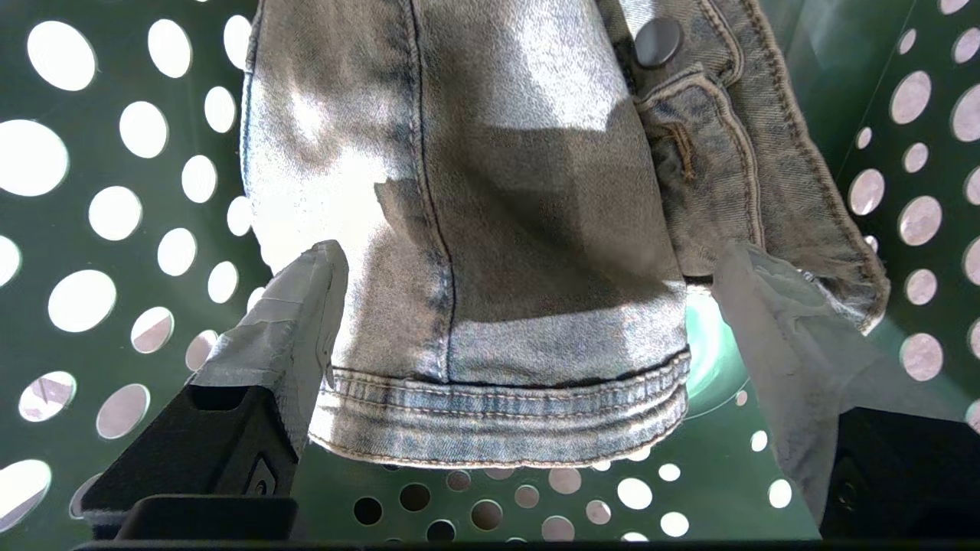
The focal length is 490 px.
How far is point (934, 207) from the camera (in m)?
0.162
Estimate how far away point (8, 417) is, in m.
0.112
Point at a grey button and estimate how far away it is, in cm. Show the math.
Position in the image: (658, 37)
Edges: (635, 42), (680, 42)
Size in pixels = 680 - 635 = 45 px
True size ≈ 1.4 cm
Distance from the camera = focal length * true size / size in pixels = 490 * 1.4 / 45 = 15.2 cm
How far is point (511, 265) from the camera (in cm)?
15.0
